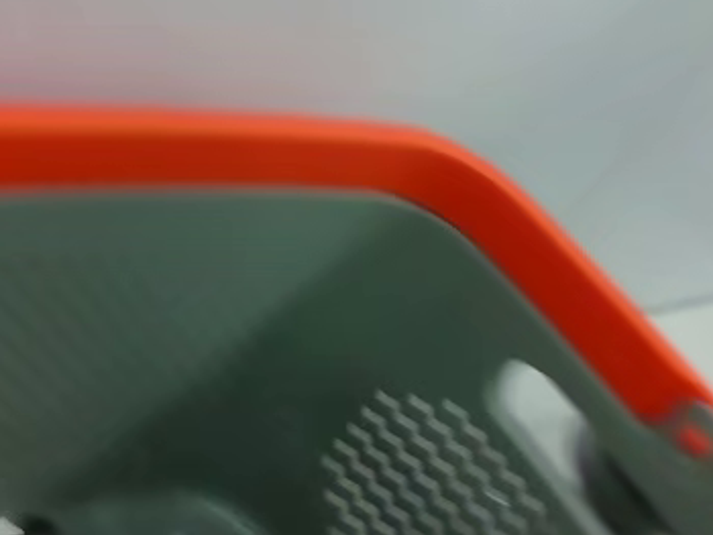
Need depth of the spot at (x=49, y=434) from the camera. approx. 432 millimeters
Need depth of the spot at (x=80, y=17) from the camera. approx. 331 millimeters
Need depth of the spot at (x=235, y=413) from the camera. approx. 488 millimeters
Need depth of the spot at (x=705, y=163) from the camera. approx. 678 millimeters
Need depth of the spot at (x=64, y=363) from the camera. approx. 402 millimeters
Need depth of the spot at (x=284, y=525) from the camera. approx. 511 millimeters
